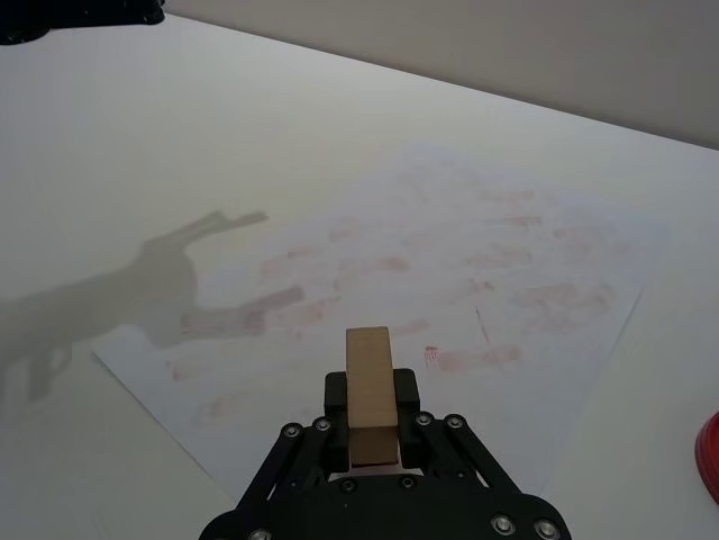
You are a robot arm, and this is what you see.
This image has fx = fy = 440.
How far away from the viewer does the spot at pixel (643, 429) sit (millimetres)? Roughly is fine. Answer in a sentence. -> In this image, the depth of the spot at pixel (643, 429) is roughly 198 millimetres.
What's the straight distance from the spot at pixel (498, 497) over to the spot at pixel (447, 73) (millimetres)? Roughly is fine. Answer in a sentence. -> From the spot at pixel (498, 497) to the spot at pixel (447, 73) it is 476 millimetres.
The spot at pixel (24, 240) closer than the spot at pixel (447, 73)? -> yes
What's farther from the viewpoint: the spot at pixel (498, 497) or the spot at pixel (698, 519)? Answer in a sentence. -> Of the spot at pixel (498, 497) and the spot at pixel (698, 519), the one farther from the camera is the spot at pixel (698, 519).
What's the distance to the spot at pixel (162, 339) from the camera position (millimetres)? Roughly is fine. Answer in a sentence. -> The scene depth at the spot at pixel (162, 339) is 239 millimetres.
